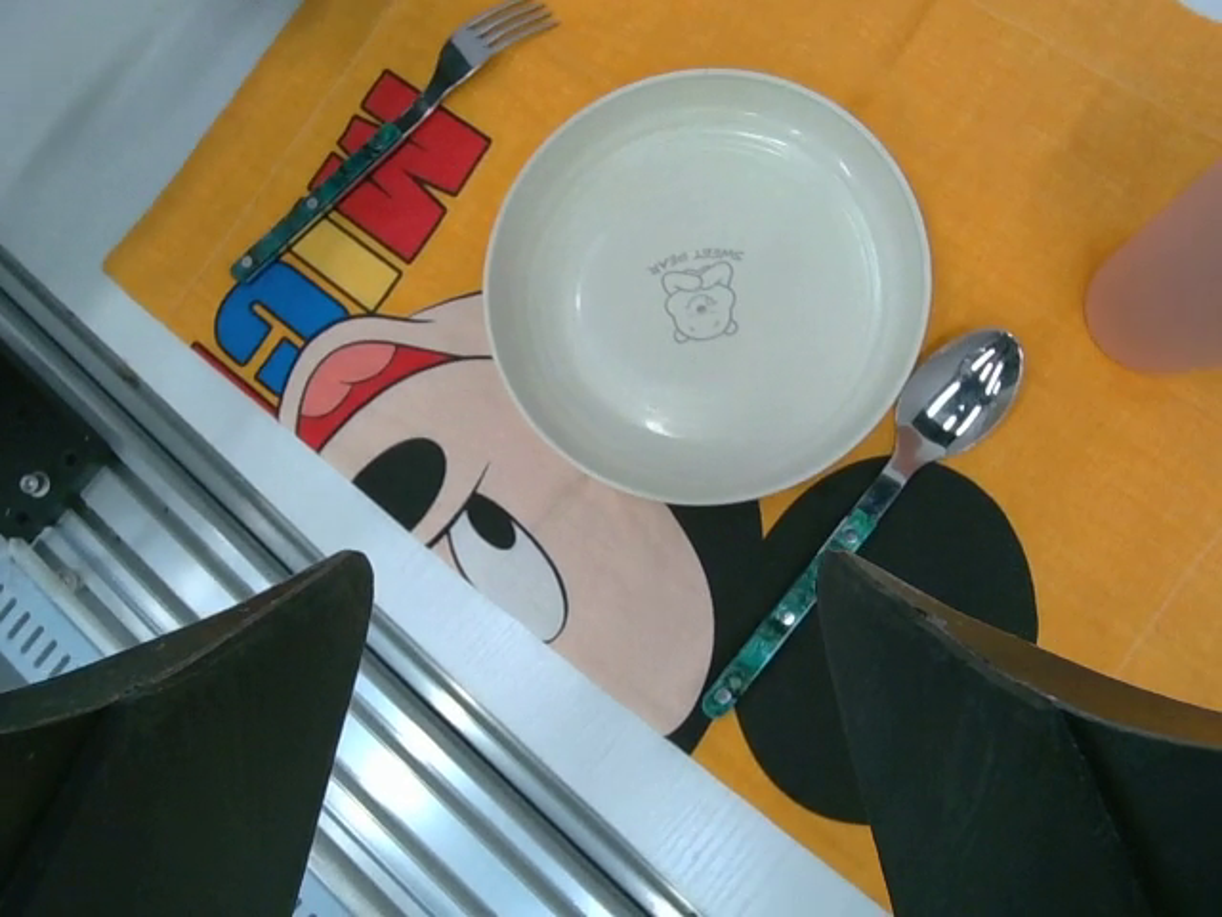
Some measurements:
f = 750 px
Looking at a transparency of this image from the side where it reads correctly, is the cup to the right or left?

right

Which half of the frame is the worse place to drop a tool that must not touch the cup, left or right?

right

